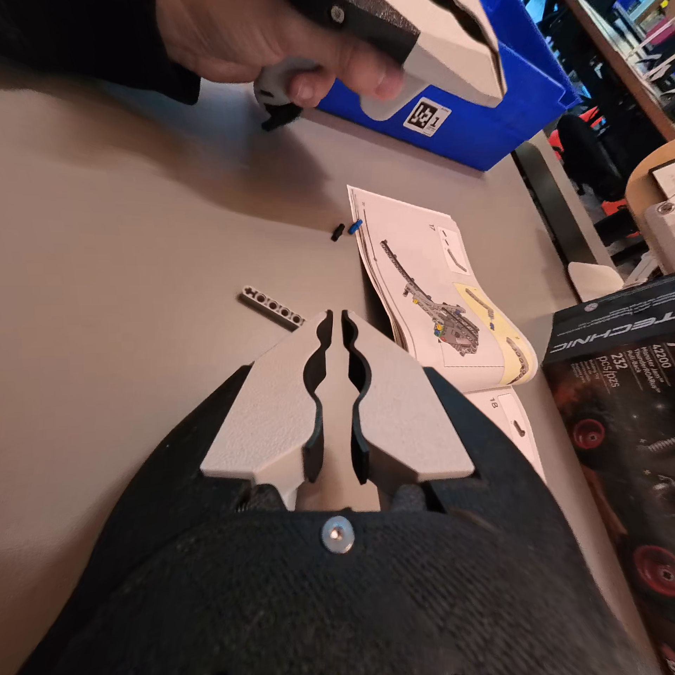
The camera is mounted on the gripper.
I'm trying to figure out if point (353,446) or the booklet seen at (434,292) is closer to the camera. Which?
point (353,446)
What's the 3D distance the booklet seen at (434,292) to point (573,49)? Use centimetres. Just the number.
227.5
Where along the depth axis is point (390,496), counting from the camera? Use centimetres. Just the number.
7.4
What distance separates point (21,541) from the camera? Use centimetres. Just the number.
10.2
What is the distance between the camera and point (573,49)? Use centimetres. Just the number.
149.8
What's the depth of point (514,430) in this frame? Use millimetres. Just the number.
222
